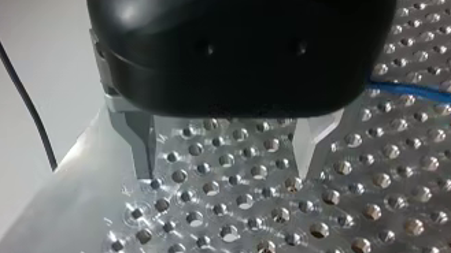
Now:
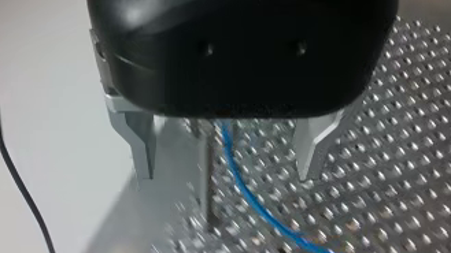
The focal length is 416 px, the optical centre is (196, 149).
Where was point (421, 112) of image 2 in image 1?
out of view
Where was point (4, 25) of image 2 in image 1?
out of view
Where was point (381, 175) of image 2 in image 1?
[444, 50]
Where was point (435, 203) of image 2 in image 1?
out of view
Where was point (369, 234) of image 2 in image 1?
[430, 111]
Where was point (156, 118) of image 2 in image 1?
hidden
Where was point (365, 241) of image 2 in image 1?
[425, 119]
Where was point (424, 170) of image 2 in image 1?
out of view
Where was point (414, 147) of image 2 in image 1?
out of view
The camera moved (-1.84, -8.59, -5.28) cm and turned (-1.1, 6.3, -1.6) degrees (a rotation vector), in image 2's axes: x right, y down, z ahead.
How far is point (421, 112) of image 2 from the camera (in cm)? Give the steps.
In image 1: out of view, so can't triangulate
Estimated depth ≈ 37.1 cm
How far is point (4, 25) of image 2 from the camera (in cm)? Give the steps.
In image 1: out of view, so can't triangulate
Estimated depth ≈ 44.7 cm
